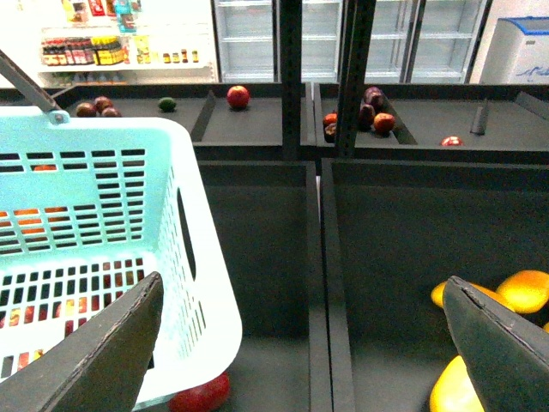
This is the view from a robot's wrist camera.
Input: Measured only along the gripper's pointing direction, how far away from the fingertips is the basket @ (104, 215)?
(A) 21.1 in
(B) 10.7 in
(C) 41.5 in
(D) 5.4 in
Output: (B)
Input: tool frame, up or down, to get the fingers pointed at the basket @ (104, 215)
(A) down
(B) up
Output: (A)
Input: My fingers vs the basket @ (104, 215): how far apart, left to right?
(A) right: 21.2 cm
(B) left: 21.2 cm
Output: (B)
